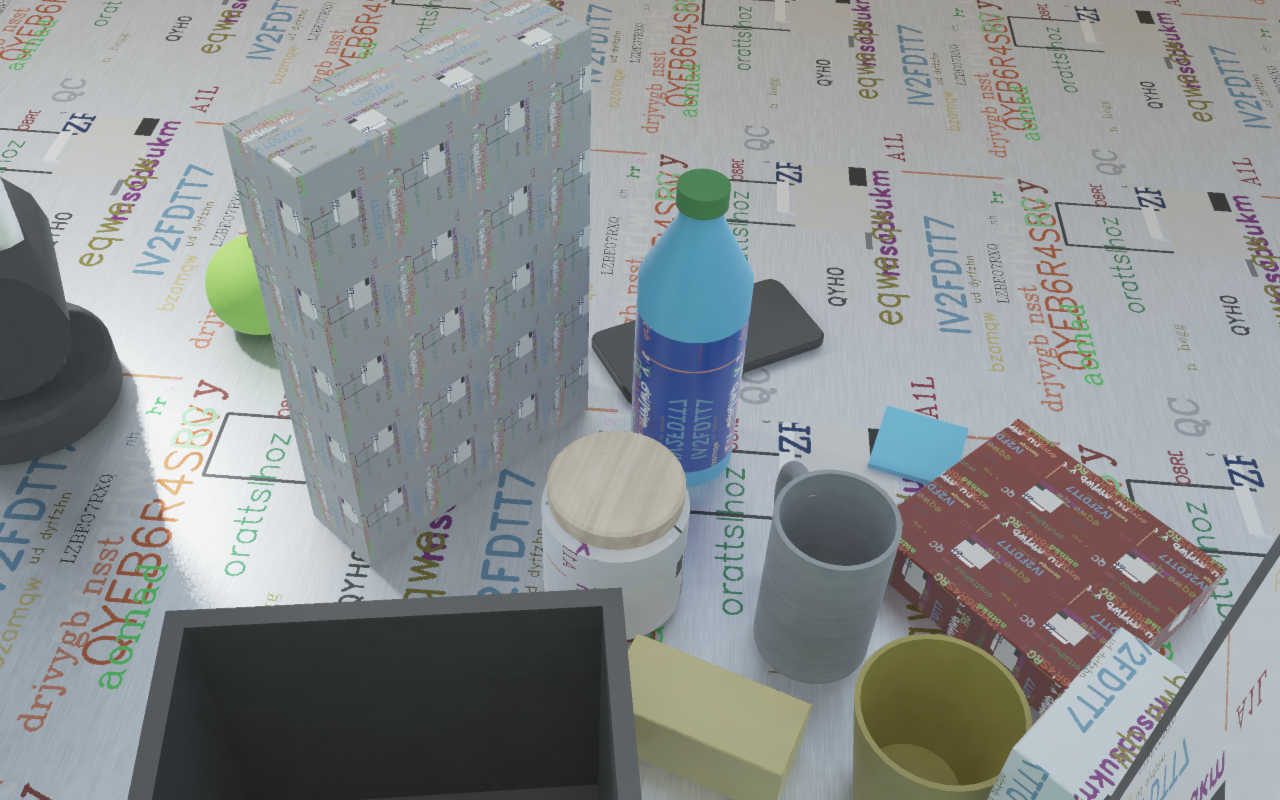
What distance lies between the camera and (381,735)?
24.90 inches

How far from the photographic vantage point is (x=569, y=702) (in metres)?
0.626

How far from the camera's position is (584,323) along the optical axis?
82.4cm

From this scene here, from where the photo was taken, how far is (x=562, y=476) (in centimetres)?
70.8

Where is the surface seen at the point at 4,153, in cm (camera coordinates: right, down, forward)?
(-52.8, -20.5, 106.4)

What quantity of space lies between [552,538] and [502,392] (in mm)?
124

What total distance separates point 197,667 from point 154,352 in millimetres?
397

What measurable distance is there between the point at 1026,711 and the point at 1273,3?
0.999m

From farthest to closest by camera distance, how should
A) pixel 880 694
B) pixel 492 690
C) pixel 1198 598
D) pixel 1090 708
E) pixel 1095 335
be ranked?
1. pixel 1095 335
2. pixel 1198 598
3. pixel 880 694
4. pixel 492 690
5. pixel 1090 708

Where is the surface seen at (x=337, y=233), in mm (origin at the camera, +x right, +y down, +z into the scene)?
(-145, -80, 613)

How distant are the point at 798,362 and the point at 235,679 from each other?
47.9cm

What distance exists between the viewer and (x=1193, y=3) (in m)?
1.311

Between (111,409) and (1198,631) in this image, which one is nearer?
(1198,631)

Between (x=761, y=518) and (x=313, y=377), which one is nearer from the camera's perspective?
(x=313, y=377)

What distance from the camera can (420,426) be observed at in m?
0.748

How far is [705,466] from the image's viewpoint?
829 mm

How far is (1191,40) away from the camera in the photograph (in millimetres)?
1260
